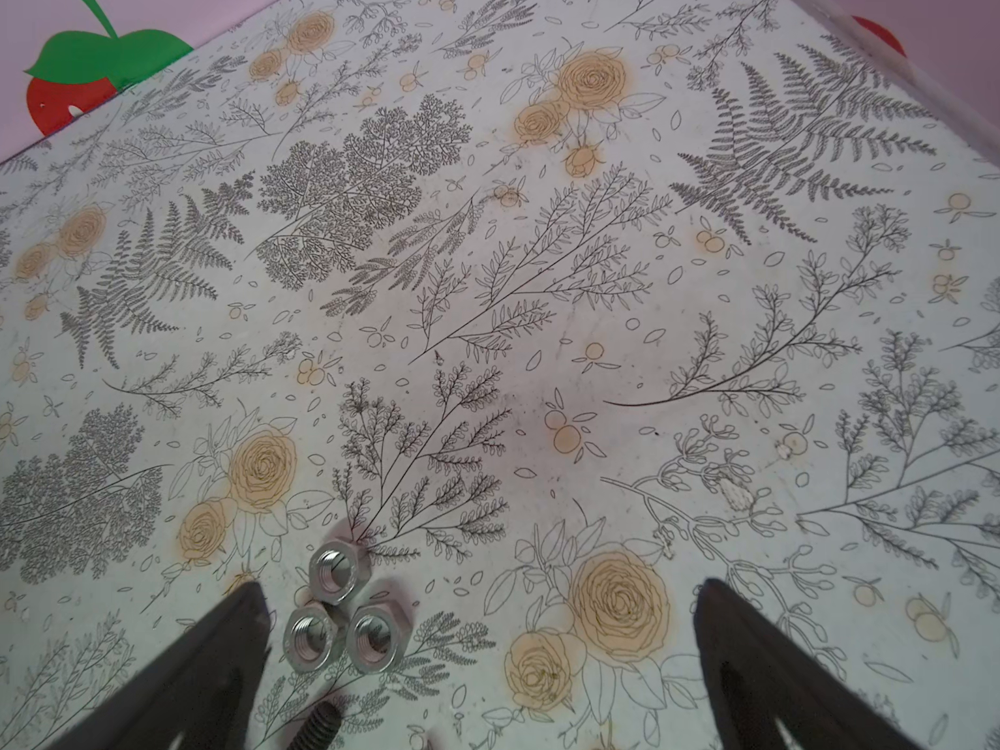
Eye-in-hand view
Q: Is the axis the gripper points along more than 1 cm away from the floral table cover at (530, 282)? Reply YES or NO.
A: YES.
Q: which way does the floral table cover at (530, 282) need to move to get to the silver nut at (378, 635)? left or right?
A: left
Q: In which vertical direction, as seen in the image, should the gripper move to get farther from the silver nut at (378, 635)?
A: up
